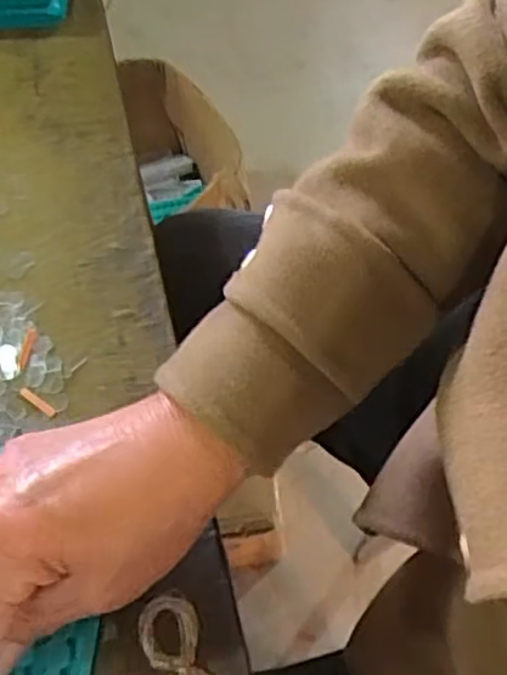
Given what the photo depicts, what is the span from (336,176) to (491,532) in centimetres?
15.5

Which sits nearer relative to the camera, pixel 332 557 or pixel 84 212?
pixel 84 212

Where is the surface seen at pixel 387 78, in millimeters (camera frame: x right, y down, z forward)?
(57, -110, 303)

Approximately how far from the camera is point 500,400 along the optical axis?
24.5 centimetres

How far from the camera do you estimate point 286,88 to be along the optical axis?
138.4cm

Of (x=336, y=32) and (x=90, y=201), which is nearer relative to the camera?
(x=90, y=201)

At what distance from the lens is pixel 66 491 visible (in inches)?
10.26

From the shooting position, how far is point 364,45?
1440 millimetres

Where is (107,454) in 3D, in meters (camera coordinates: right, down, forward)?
(-0.053, 0.042, 0.270)

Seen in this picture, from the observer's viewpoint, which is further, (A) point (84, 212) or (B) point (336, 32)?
(B) point (336, 32)

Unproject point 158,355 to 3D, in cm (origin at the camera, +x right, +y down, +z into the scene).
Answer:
(-4.8, 0.9, 37.3)

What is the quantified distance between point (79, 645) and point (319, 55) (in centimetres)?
129.4

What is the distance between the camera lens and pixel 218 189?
94.5 cm

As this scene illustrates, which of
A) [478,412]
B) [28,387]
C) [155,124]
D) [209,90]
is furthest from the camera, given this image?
[209,90]

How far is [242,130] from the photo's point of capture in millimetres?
1365

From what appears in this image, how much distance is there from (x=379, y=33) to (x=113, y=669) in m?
1.444

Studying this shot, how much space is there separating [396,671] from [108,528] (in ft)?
0.710

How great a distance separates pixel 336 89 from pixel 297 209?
118.7 centimetres

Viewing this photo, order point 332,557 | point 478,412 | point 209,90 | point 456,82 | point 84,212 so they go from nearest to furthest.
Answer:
1. point 478,412
2. point 456,82
3. point 84,212
4. point 332,557
5. point 209,90

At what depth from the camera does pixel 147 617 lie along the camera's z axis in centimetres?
30.5

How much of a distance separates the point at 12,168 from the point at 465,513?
1.057 ft

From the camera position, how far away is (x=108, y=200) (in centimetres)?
41.4

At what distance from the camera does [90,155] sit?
1.404ft
